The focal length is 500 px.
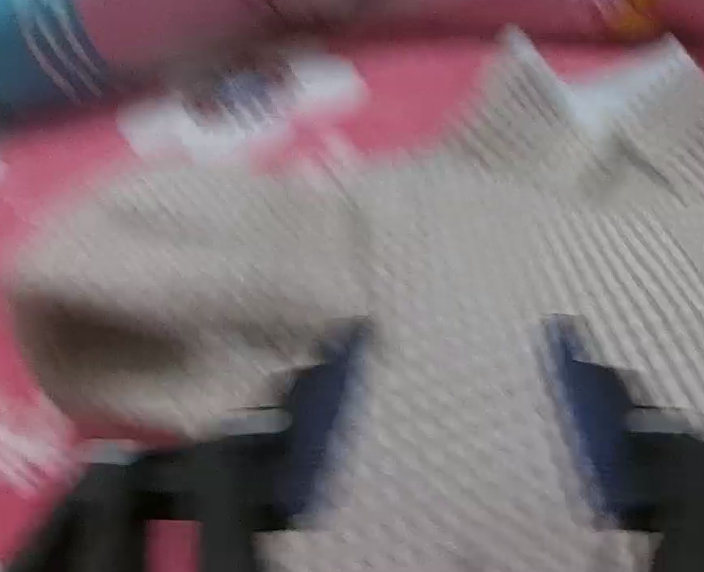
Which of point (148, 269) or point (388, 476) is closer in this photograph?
point (388, 476)

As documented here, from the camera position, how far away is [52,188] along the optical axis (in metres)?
0.41

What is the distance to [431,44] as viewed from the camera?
0.50 m

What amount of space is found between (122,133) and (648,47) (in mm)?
610

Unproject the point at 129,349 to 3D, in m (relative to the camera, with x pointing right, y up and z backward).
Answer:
(-0.113, -0.035, -0.232)

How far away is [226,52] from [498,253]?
17.79 inches

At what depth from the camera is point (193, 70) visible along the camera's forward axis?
1.747ft

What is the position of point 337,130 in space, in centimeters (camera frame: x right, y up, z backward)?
(-1.4, 12.9, -40.5)

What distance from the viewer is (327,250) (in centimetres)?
28.3

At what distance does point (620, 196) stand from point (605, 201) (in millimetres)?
14

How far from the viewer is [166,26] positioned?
1.538 ft

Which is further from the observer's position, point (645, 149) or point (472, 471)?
point (645, 149)

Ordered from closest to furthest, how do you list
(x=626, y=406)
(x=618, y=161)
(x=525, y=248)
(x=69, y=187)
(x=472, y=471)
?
1. (x=626, y=406)
2. (x=472, y=471)
3. (x=525, y=248)
4. (x=618, y=161)
5. (x=69, y=187)

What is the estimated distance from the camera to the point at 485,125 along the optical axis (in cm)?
33.0

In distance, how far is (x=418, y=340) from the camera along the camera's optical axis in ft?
0.80

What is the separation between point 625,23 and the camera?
1.503ft

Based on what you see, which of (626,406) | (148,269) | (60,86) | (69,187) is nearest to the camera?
(626,406)

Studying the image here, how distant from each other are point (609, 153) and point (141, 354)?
336 mm

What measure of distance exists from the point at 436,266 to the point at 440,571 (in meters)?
0.16

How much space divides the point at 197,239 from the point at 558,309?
0.633ft

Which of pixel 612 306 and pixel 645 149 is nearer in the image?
pixel 612 306

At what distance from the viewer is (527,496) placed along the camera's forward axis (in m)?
0.19

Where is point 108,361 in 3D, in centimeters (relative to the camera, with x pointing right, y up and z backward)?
(-12.7, -4.2, -23.4)
